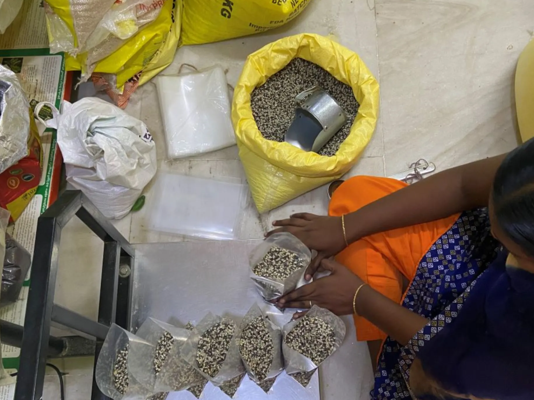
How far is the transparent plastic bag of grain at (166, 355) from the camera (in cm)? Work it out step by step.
Endpoints: (150, 317), (173, 391)
Actual size ~ 14.7 cm
Apparent size = sqrt((173 - 150)**2 + (391 - 317)**2) = 77 px
Focal length ~ 460 px
Depth = focal length * actual size / apparent size = 460 * 14.7 / 77 = 87.8 cm
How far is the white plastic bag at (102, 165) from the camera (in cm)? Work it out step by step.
Endpoints: (39, 103), (139, 196)
Actual size ~ 32.7 cm
Apparent size = sqrt((139 - 39)**2 + (196 - 103)**2) = 137 px
Depth = focal length * actual size / apparent size = 460 * 32.7 / 137 = 109.8 cm
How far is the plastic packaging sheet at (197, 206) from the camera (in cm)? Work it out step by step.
Endpoints: (150, 202), (243, 214)
Actual size ~ 25.9 cm
Apparent size = sqrt((243 - 150)**2 + (214 - 202)**2) = 94 px
Depth = focal length * actual size / apparent size = 460 * 25.9 / 94 = 126.7 cm
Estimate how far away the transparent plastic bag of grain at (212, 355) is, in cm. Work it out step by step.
Endpoints: (229, 317), (230, 397)
Actual size ~ 14.9 cm
Apparent size = sqrt((230 - 229)**2 + (397 - 317)**2) = 80 px
Depth = focal length * actual size / apparent size = 460 * 14.9 / 80 = 85.7 cm
